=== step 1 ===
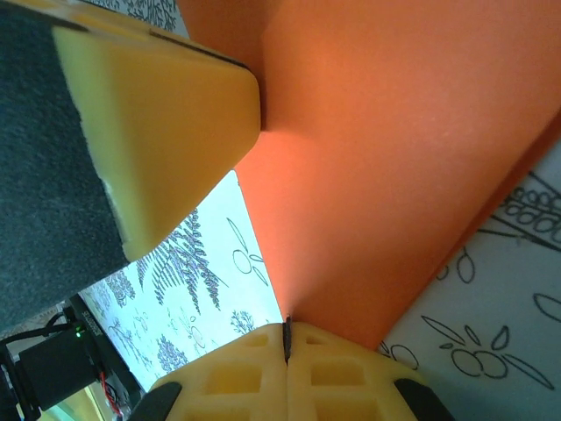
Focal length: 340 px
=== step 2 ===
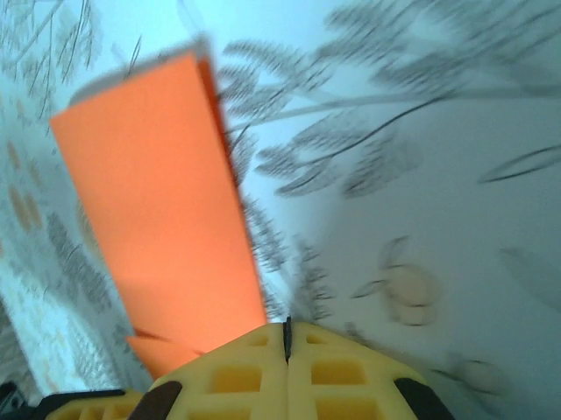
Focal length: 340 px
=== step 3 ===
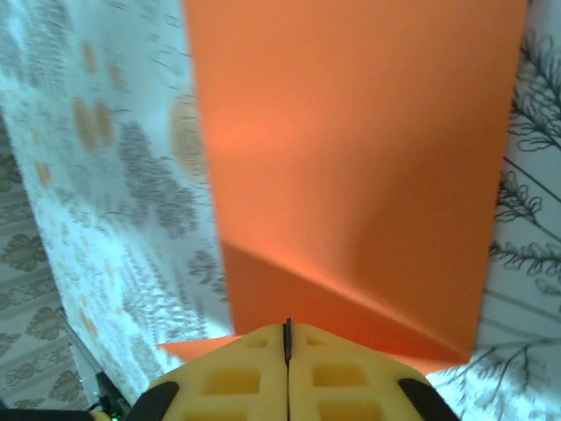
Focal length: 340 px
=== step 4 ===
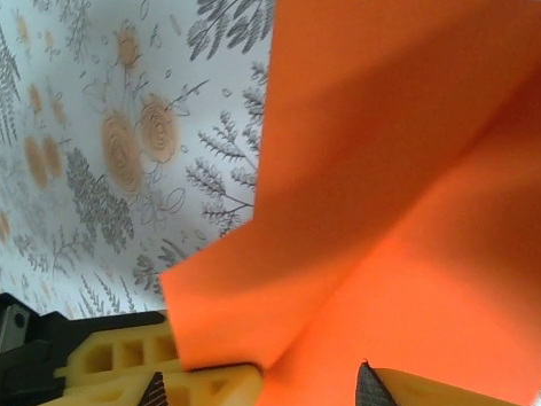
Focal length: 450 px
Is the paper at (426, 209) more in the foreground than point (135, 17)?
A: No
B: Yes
B: Yes

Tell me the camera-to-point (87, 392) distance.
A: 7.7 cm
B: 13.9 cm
A: 7.7 cm

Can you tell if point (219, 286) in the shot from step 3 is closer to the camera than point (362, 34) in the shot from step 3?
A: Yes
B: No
B: No

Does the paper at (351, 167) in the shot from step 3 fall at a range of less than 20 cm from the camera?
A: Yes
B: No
A: Yes

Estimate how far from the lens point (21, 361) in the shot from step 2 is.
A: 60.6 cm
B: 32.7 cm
A: 60.6 cm

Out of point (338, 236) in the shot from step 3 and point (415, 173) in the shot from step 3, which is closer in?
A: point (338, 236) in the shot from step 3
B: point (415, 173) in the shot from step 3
B: point (415, 173) in the shot from step 3

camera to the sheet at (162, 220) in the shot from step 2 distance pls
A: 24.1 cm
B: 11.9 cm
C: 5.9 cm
B: 11.9 cm

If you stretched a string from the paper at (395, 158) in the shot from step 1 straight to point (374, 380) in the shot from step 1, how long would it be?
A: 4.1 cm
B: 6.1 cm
A: 4.1 cm

